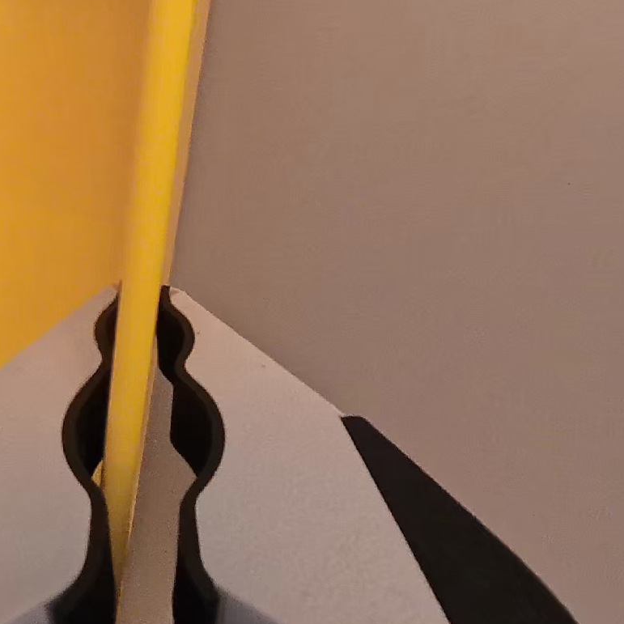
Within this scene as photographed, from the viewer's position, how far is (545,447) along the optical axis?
20.0cm

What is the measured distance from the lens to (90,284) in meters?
0.18

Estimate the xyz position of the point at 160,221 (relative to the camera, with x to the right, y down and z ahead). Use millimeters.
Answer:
(-24, -13, 97)

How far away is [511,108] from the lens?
17.7 centimetres

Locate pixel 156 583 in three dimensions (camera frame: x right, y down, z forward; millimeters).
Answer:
(-53, 92, 207)

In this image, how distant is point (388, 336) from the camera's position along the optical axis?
19.0 cm

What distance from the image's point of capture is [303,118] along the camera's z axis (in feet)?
0.57

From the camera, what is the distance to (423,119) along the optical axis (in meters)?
0.18

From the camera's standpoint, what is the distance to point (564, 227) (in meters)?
0.18

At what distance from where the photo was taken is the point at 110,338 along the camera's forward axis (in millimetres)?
111

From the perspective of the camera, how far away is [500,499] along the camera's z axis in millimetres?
204
